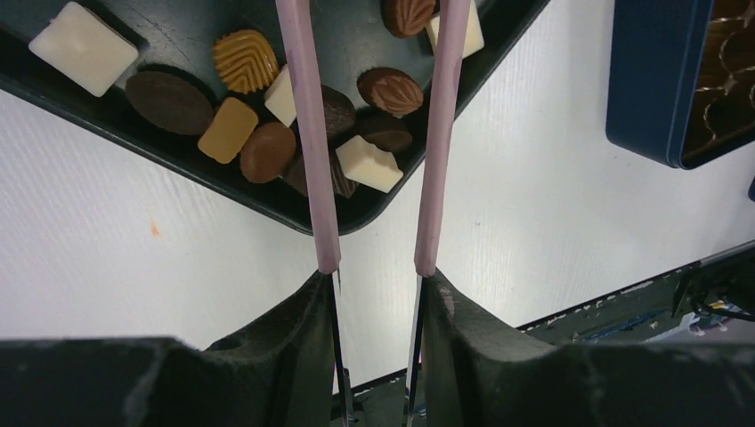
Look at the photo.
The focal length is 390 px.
**Question:** Pushing the black tray near <174, 28> rightward: does that bring it nearer the image centre?
1. yes
2. no
**Answer:** 1

**Question:** If the gripper is at the image centre, which way, left or right, must it move in the image to get away from the chocolate near <171, 104>?
1. right
2. left
**Answer:** 1

**Question:** If you cut the photo in half but wanted to keep the chocolate near <171, 104>, which half would you keep, left or right?
1. left
2. right
**Answer:** 1

**Question:** If arms enter from the left and right edges of the photo and the nearer arm always does the grasp, should the left arm take the black tray near <174, 28>?
1. yes
2. no
**Answer:** 1

